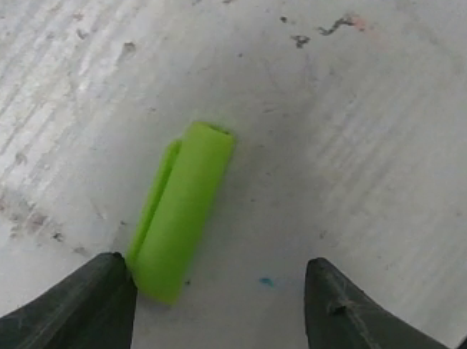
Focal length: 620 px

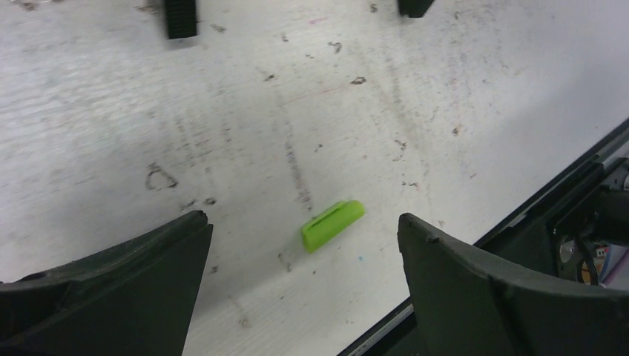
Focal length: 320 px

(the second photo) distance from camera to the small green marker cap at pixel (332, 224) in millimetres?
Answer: 188 mm from the camera.
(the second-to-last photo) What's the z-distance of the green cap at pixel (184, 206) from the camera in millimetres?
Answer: Estimated at 143 mm.
